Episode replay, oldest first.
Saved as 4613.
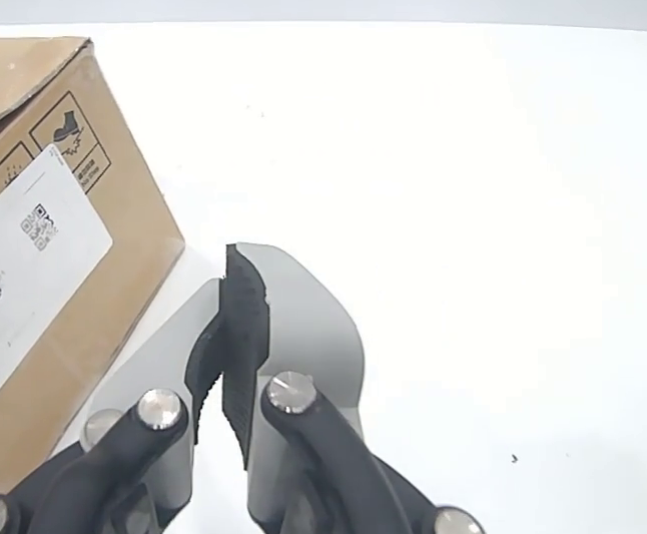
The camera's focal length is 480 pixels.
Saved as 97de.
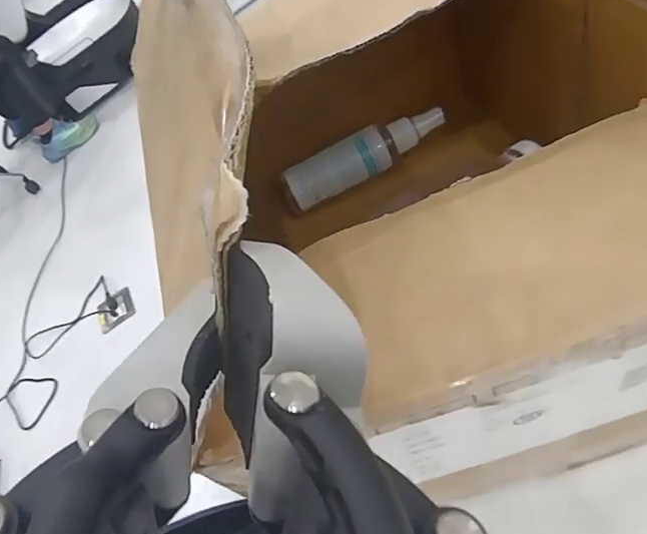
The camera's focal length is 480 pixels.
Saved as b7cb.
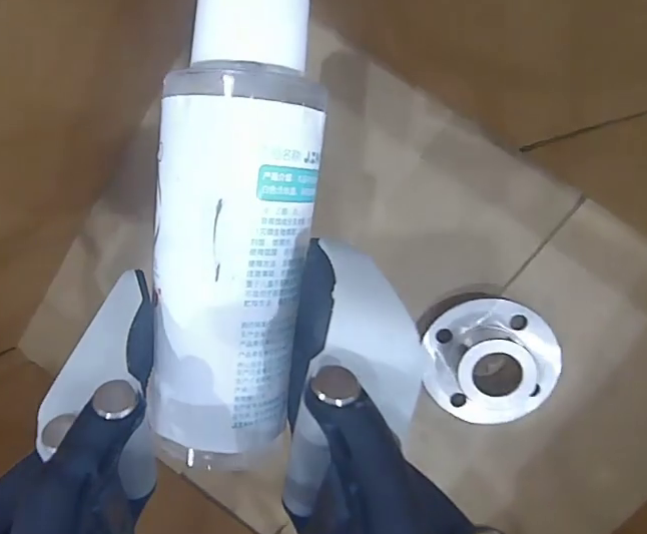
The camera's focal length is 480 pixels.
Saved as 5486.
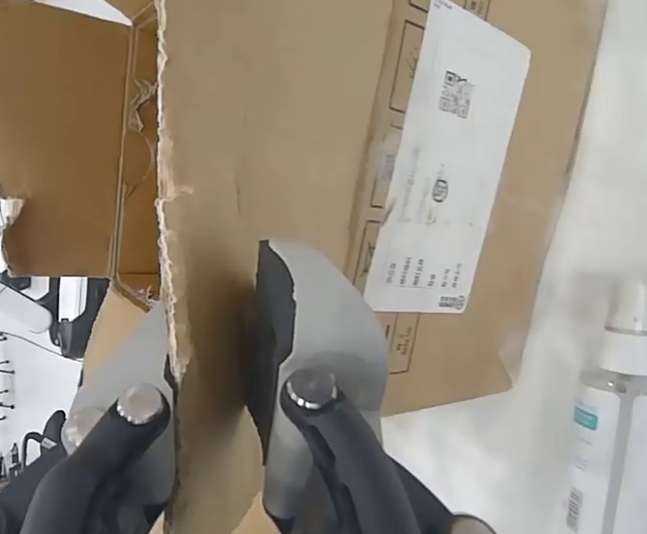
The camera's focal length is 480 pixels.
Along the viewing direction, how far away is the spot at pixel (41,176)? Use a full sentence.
From the look of it, the spot at pixel (41,176) is 381mm from the camera.
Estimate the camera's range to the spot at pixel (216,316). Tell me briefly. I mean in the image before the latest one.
The depth at the spot at pixel (216,316) is 118mm.
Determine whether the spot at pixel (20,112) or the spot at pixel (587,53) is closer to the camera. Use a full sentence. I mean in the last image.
The nearer to the camera, of the spot at pixel (20,112) and the spot at pixel (587,53), is the spot at pixel (587,53).
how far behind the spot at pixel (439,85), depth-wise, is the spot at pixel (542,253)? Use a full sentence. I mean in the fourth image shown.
The additional distance from the camera to the spot at pixel (542,253), beyond the spot at pixel (439,85), is 83mm.
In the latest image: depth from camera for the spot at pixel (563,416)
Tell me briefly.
The spot at pixel (563,416) is at a depth of 293mm.
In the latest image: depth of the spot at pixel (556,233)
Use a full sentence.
The range from the camera to the spot at pixel (556,233) is 298mm.
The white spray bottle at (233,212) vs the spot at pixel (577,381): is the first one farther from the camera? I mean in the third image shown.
no
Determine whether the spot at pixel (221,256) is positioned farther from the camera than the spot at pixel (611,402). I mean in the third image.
no
